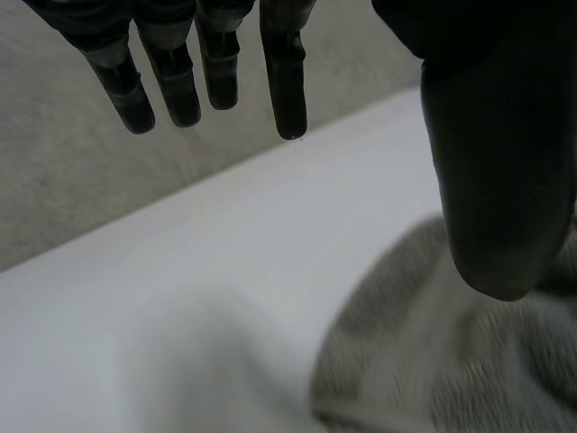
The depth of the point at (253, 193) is 541 millimetres.
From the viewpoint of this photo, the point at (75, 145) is 544 millimetres away.
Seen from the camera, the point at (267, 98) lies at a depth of 712 millimetres.
